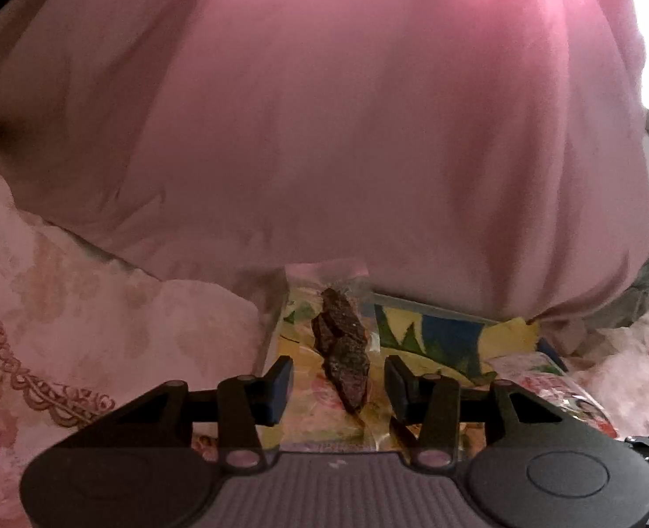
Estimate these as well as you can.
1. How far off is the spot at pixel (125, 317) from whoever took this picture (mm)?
262 mm.
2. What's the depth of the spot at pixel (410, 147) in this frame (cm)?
43.2 cm.
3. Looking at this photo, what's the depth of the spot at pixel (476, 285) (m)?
0.418 m.
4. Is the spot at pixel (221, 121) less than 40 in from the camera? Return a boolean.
True
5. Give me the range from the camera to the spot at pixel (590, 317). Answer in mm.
471 mm.
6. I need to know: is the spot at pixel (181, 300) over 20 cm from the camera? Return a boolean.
True
